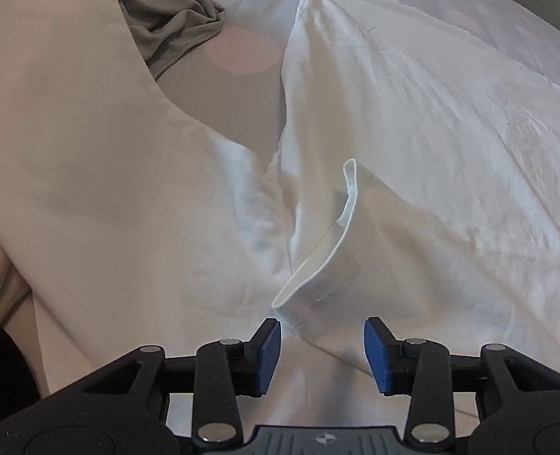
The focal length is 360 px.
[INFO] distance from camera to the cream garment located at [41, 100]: 0.170 m
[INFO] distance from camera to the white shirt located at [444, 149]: 0.282 m
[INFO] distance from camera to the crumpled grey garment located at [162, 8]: 0.272 m
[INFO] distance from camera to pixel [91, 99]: 0.193 m
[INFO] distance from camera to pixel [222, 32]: 0.306 m
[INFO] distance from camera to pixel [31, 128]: 0.163 m
